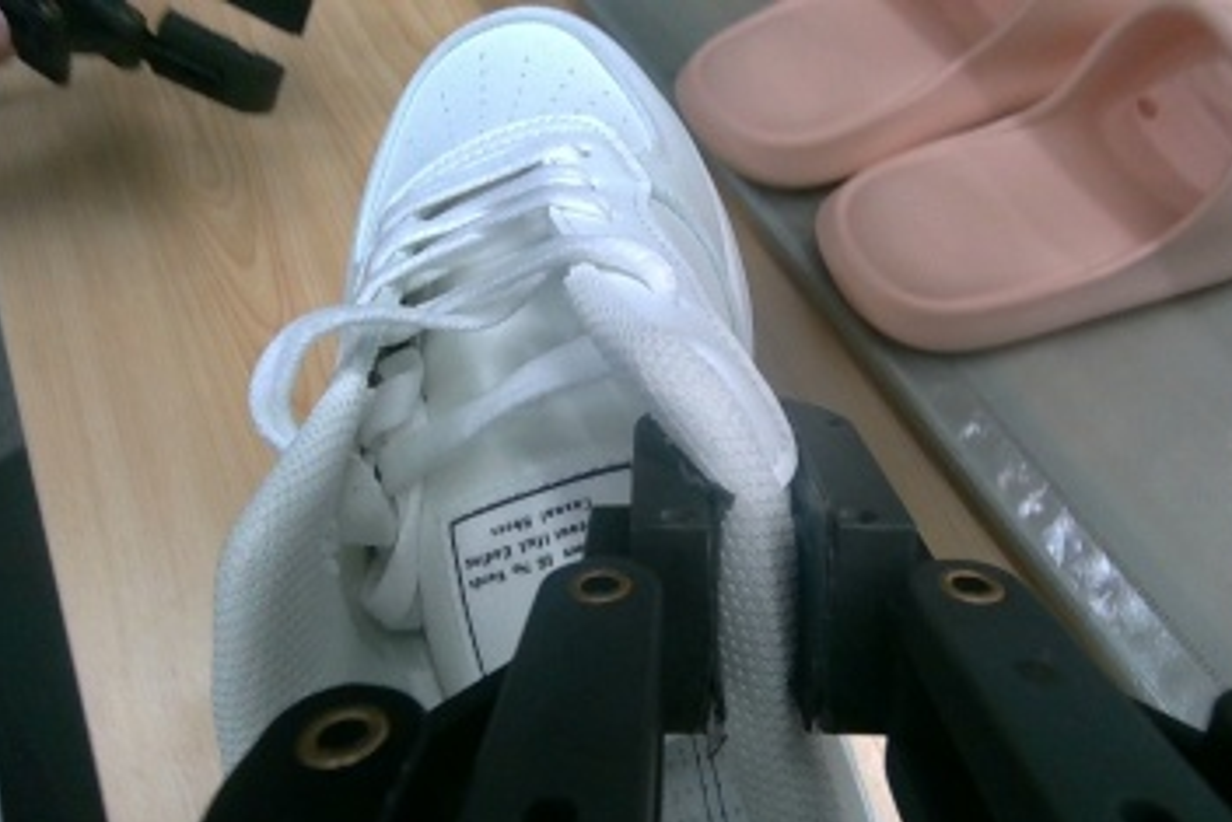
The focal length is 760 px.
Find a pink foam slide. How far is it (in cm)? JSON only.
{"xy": [1202, 152], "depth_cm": 32.3}
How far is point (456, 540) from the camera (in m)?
0.134
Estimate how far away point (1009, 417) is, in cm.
28.8
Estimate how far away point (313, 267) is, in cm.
32.3
